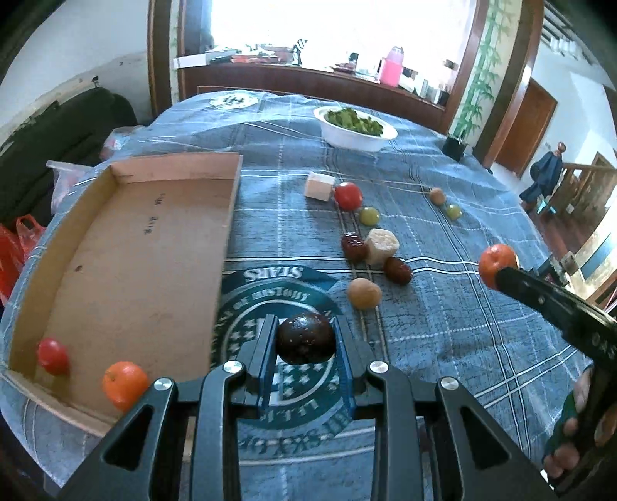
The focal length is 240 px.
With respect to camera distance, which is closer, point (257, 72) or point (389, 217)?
point (389, 217)

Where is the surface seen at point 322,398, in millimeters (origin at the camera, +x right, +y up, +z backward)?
(12, -94, -143)

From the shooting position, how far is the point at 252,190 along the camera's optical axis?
0.269m

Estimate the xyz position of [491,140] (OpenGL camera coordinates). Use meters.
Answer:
(0.747, 0.485, -0.643)

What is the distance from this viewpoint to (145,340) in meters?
0.142

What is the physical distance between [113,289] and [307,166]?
28.5 cm

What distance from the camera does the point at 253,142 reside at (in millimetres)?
344

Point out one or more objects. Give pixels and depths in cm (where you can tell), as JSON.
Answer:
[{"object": "dark round fruit", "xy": [306, 339], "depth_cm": 10.6}, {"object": "cardboard tray", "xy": [127, 247], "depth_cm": 18.9}, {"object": "tan fruit", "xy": [364, 294], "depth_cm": 18.0}, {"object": "pale cube", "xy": [318, 186], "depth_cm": 25.7}, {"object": "pale chunk", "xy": [382, 241], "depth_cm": 21.2}, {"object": "red tomato", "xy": [52, 355]}]

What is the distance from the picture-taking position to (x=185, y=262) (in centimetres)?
19.1

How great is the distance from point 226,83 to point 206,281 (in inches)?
38.59

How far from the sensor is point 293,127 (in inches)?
15.16

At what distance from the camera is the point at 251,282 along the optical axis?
0.194 m

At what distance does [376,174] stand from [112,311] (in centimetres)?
37.2

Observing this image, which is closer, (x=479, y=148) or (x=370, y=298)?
(x=370, y=298)

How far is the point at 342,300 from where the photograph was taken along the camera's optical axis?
19.4cm

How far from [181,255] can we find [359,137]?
295mm

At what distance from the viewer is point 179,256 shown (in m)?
0.195

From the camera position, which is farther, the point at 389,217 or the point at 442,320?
the point at 389,217
